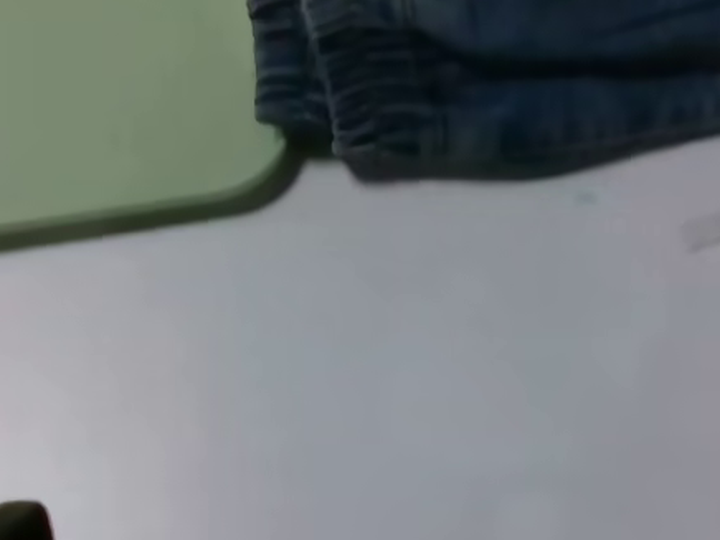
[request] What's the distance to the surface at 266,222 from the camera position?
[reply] It's 39 cm away.
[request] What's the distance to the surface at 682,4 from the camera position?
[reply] It's 41 cm away.
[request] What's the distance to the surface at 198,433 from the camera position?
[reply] It's 36 cm away.
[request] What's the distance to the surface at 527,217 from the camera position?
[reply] It's 40 cm away.
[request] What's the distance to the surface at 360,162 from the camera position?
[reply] It's 40 cm away.
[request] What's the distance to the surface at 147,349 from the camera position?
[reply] It's 37 cm away.
